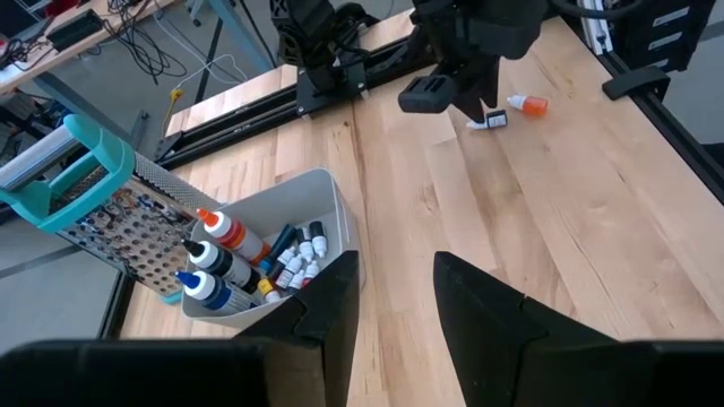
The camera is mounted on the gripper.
[request] Scanning the photo from its right edge to its left, does the centre come before or after the grater?
[reply] before
[request] Suppose someone pokes the grater so it slides right in the picture; does it go away from the centre or toward the centre of the frame?
[reply] toward the centre
[request] If this photo were printed across a two-page spread, which page would the bottle at <224, 227> be on, right or left?
[reply] left
